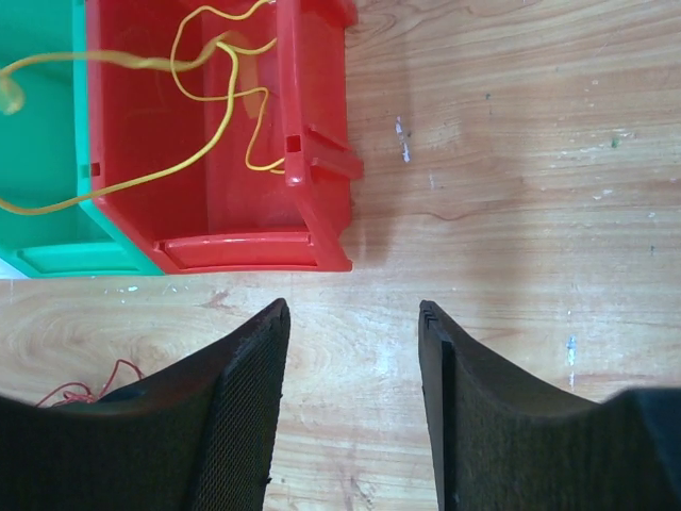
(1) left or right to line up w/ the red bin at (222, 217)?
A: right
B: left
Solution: B
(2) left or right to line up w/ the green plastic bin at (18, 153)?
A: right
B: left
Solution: B
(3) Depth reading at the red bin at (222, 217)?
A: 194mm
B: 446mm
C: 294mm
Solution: C
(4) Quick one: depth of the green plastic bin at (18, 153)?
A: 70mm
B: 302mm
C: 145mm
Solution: B
